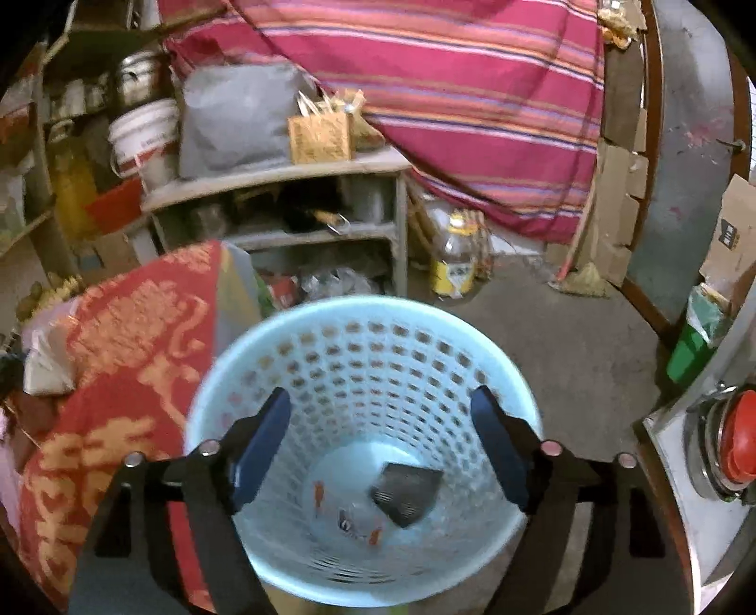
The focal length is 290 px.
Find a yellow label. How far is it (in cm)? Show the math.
Position in the image: (452, 280)
Endpoints: (432, 279), (473, 279)
Apparent size = 473 - 432 = 41 px
True size: about 15.1 cm
Distance from the camera = focal length * true size / apparent size = 290 * 15.1 / 41 = 106.8 cm
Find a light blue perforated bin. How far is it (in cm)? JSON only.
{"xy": [379, 376], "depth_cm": 32.1}
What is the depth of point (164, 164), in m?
0.714
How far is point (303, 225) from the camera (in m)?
0.754
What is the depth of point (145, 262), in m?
0.616
